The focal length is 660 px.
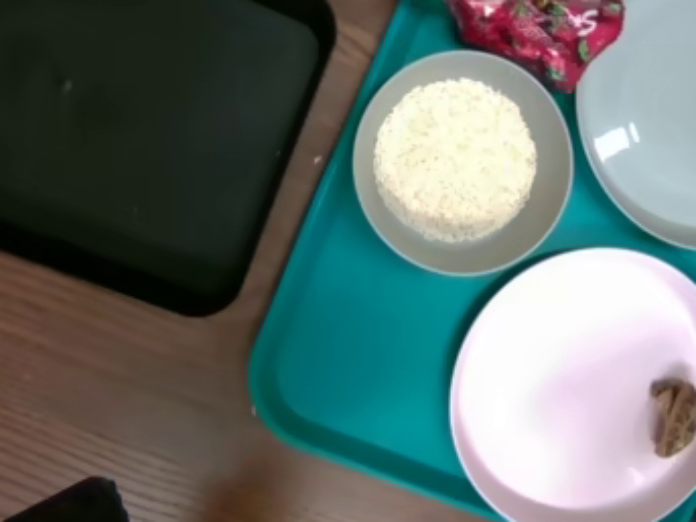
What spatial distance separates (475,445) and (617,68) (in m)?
0.25

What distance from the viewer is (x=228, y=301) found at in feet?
1.32

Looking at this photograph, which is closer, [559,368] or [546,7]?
[546,7]

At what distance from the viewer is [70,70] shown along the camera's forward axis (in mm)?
394

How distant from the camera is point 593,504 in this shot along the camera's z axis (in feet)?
1.34

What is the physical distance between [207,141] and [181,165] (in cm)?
2.1

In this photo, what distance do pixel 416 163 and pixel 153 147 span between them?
15.1 cm

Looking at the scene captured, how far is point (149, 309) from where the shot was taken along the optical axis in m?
0.40

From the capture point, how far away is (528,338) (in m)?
0.40

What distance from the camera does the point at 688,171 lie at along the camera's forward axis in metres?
0.40

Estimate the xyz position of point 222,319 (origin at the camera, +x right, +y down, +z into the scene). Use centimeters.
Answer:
(-7.3, 3.5, 40.5)

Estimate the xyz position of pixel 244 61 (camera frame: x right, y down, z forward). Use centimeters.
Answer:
(-5.7, -11.3, 39.2)

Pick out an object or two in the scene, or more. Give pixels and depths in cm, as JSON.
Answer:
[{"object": "black tray", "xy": [33, 98], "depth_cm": 39.5}]

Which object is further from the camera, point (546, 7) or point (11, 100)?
point (11, 100)

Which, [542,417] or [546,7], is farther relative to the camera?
[542,417]

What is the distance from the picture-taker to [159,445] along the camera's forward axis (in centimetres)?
41.0

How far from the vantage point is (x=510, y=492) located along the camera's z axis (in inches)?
15.95

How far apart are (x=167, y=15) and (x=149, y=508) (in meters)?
0.29
